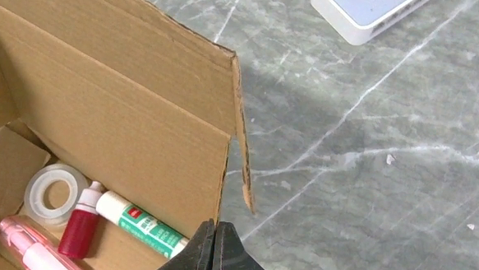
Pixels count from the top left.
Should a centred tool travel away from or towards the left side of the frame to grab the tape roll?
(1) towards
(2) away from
(1)
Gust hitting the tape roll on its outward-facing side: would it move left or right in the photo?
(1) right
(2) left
(1)
